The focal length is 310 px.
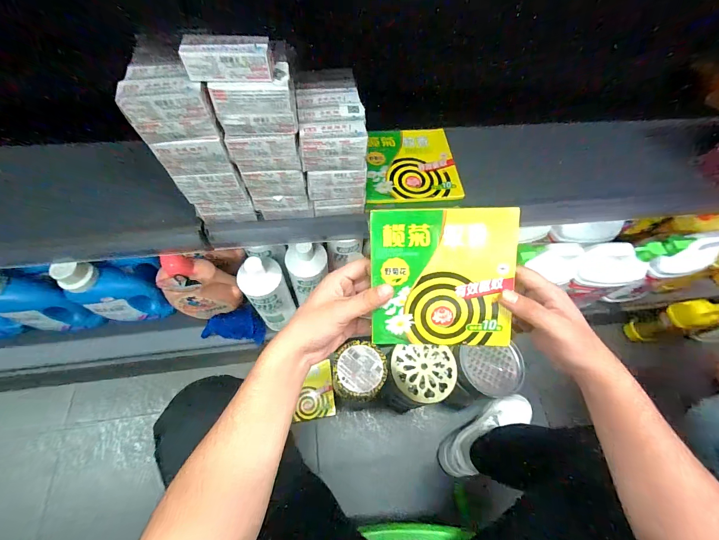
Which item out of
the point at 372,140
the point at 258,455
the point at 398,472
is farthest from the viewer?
the point at 398,472

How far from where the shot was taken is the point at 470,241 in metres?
0.30

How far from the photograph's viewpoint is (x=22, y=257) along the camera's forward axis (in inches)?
24.84

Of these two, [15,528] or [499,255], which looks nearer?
[499,255]

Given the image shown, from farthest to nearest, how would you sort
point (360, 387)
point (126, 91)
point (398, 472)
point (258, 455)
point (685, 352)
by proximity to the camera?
point (685, 352) > point (398, 472) > point (360, 387) > point (258, 455) > point (126, 91)

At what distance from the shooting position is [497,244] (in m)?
0.30

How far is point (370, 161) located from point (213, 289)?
0.39m

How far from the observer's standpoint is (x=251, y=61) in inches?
10.08

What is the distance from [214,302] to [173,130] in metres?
0.42

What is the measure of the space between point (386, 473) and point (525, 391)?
0.42 meters

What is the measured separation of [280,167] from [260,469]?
1.000ft

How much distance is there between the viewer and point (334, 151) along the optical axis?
32.5cm

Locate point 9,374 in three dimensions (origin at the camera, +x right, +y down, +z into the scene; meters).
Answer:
(-0.765, 0.228, 0.686)

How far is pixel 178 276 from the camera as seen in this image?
1.782ft

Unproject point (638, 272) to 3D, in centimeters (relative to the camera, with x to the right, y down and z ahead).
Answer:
(56.2, 0.6, 63.2)

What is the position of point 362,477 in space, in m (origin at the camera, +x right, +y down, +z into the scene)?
(0.007, 0.498, 0.753)

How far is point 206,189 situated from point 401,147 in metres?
0.28

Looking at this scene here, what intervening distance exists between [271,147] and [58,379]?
33.63 inches

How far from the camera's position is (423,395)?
632 mm

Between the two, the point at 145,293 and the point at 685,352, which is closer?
the point at 145,293

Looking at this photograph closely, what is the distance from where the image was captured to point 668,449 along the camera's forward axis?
0.27 metres

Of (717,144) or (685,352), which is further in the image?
(685,352)

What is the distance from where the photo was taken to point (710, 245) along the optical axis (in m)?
0.59
